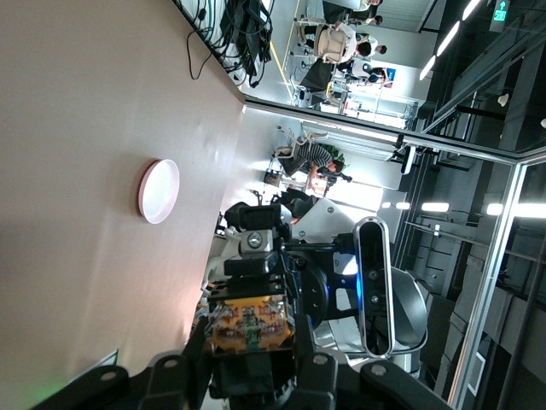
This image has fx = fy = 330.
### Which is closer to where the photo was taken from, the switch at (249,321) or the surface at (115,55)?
The switch at (249,321).

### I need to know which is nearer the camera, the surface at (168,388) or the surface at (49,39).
The surface at (168,388).

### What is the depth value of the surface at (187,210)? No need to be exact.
~1.20 metres.

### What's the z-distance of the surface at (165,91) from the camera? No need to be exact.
~0.87 metres.

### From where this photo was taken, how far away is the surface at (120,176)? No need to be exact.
~0.77 metres.

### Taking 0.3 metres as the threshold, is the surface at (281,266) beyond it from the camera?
Nope.

